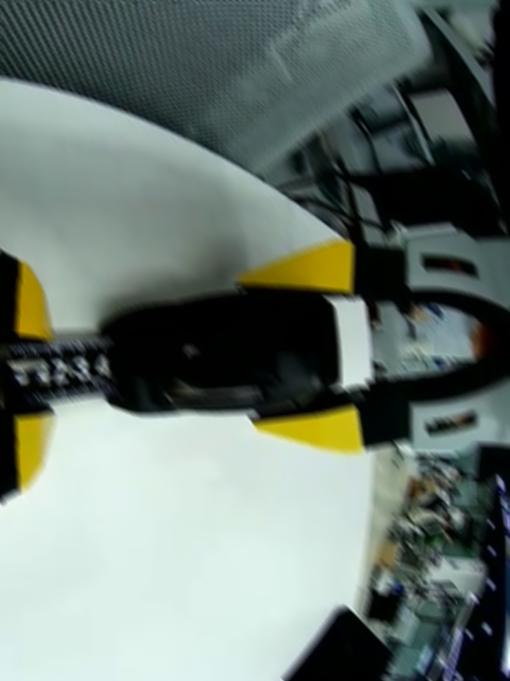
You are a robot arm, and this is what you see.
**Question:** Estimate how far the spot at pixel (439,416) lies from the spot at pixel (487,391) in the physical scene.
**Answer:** 2.5cm

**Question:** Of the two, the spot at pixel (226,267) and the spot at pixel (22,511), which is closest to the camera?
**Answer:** the spot at pixel (22,511)

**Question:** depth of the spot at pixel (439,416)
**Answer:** 12.3cm

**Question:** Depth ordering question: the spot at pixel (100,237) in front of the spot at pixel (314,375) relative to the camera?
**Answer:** no

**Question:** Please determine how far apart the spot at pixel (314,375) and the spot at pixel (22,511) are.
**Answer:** 12.5cm

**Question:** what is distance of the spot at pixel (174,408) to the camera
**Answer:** 12.2cm

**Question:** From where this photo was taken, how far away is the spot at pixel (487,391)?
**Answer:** 11.7cm

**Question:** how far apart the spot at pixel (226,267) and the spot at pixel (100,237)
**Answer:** 9.4cm

